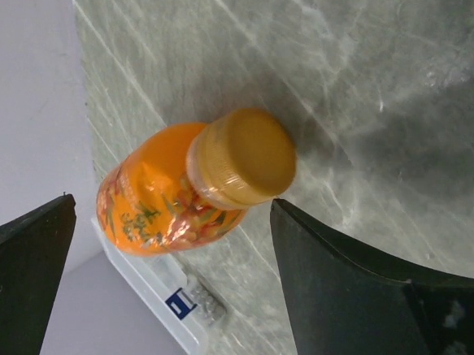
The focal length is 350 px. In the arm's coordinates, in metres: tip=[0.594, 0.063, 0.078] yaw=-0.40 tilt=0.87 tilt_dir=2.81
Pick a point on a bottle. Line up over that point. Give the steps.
Bottle: at (206, 170)
Where the gripper would land: (188, 190)
Gap right in the picture ~ 0.005 m
Gap up in the picture ~ 0.015 m
Picture right, in the arm's axes = (cos(yaw), sin(yaw)) = (cos(-0.40), sin(-0.40)) = (0.921, -0.389)
Picture up, in the arm's axes = (-sin(yaw), cos(yaw)) = (0.389, 0.921)
Move = gap right * picture right + gap up * picture up = 0.005 * (0.921, -0.389) + 0.015 * (0.389, 0.921) = (0.010, 0.012) m
Target = tip + move = (0.594, 0.063) + (0.010, 0.012) = (0.604, 0.075) m
Distance to move = sqrt(0.010**2 + 0.012**2) = 0.016 m
Lined up already (within 0.02 m)? 0.016 < 0.02, so yes
